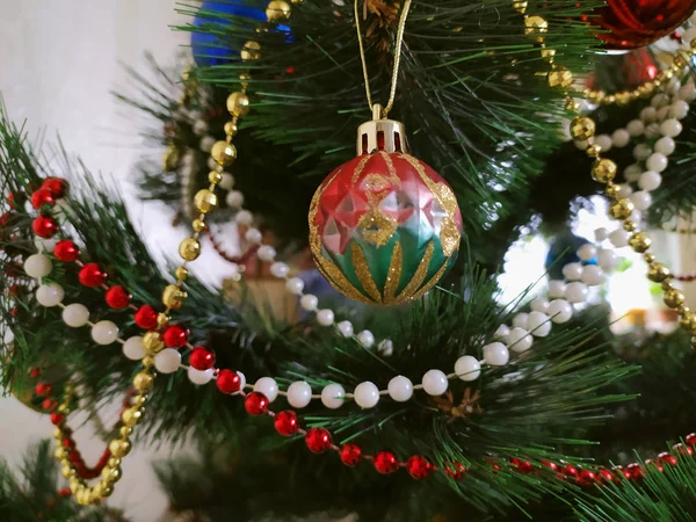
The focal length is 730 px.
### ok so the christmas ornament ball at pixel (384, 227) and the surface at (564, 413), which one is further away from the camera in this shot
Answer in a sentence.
In terms of distance to the camera, between the christmas ornament ball at pixel (384, 227) and the surface at (564, 413) the larger belongs to the surface at (564, 413).

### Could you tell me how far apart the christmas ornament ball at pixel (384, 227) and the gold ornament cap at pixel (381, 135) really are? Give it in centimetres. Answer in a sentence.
distance from the christmas ornament ball at pixel (384, 227) to the gold ornament cap at pixel (381, 135) is roughly 3.0 centimeters

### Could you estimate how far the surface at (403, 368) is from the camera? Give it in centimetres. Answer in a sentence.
The surface at (403, 368) is at a depth of 24.0 centimeters.

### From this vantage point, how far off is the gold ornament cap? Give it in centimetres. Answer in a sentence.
As far as I can tell, the gold ornament cap is 20.3 centimeters from the camera.

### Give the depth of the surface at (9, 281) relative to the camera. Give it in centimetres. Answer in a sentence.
The distance between the lens and the surface at (9, 281) is 23.6 centimeters.

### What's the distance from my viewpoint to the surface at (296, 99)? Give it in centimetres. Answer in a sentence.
The image puts the surface at (296, 99) at a depth of 22.3 centimeters.

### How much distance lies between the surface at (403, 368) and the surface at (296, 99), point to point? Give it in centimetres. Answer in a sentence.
distance from the surface at (403, 368) to the surface at (296, 99) is roughly 9.3 centimeters

